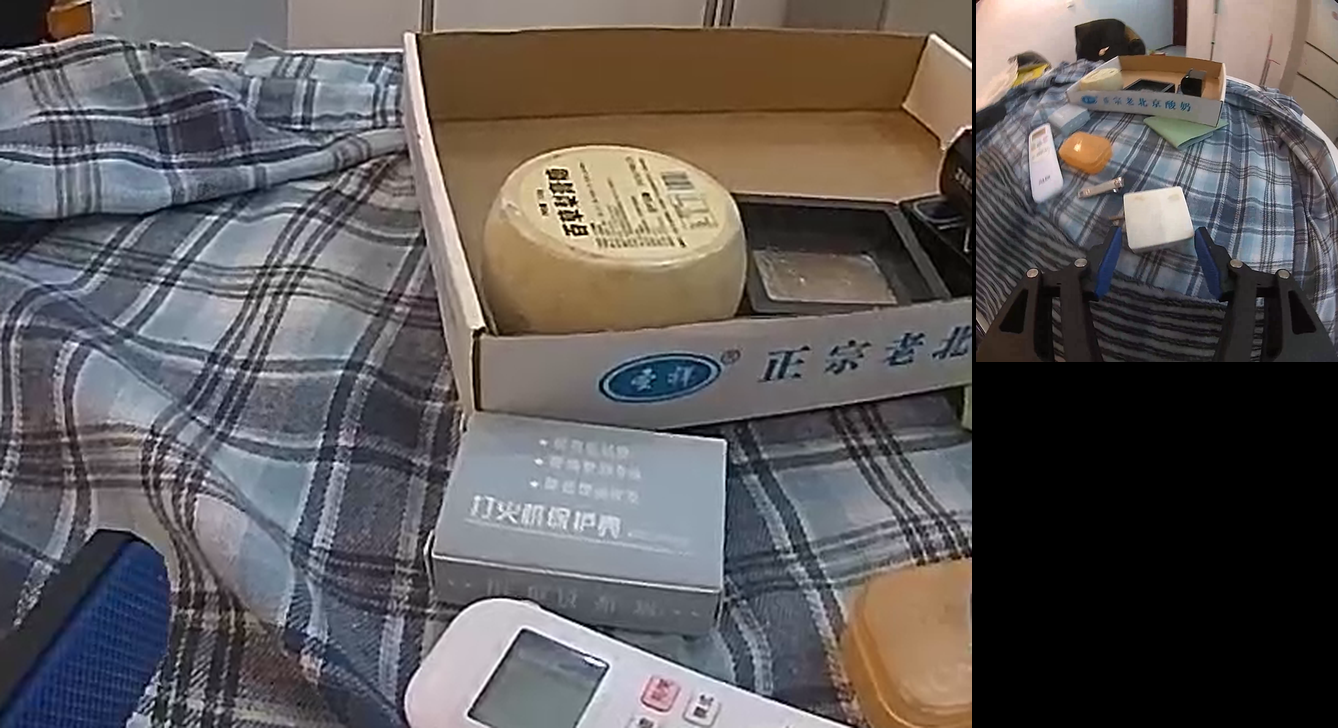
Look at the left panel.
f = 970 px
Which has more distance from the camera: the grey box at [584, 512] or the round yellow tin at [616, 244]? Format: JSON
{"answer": "round yellow tin"}
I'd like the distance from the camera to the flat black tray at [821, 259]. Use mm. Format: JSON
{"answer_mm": 328}
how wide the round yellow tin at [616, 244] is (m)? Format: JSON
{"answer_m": 0.07}
